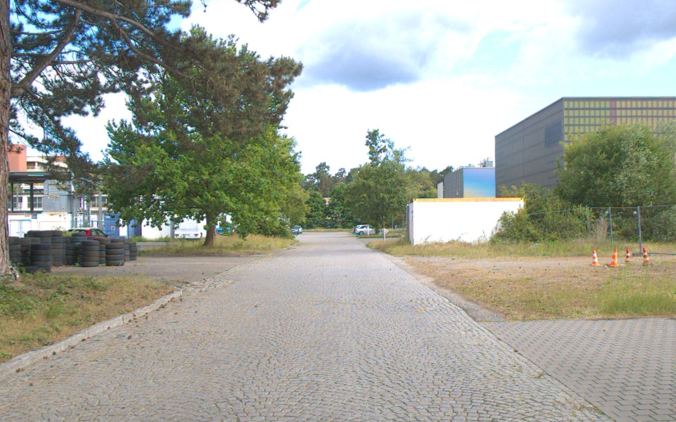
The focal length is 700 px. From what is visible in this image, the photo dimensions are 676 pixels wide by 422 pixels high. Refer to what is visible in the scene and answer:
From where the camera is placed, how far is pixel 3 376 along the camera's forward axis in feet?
24.4

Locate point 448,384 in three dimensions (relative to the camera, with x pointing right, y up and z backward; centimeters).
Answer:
(105, -158, -658)

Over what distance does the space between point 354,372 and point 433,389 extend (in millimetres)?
995

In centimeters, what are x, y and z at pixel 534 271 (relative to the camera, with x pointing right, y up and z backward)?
(605, -177, -2136)

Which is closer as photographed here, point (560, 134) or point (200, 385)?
point (200, 385)

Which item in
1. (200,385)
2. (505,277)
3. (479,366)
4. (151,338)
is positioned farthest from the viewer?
(505,277)

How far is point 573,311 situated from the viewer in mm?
11932

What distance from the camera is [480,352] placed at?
27.3 ft

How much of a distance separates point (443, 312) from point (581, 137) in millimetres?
35311

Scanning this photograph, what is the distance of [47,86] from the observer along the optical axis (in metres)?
21.2

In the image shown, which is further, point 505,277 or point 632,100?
point 632,100

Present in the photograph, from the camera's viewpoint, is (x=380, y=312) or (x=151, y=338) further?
(x=380, y=312)

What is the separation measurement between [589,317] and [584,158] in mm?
29026

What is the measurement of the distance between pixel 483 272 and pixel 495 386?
1510 cm

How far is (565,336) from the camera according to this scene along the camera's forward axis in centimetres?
938

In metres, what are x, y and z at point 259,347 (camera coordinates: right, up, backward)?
(-1.00, -1.67, -8.94)

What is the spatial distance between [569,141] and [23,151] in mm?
41756

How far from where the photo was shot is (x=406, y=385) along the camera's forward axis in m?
6.51

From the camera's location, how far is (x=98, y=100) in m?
20.8

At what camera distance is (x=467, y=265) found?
82.0ft

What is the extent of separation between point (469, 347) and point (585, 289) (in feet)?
26.3

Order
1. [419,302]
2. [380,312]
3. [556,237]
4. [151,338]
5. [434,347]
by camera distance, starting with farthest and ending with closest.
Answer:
[556,237] → [419,302] → [380,312] → [151,338] → [434,347]

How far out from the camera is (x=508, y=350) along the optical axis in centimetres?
851
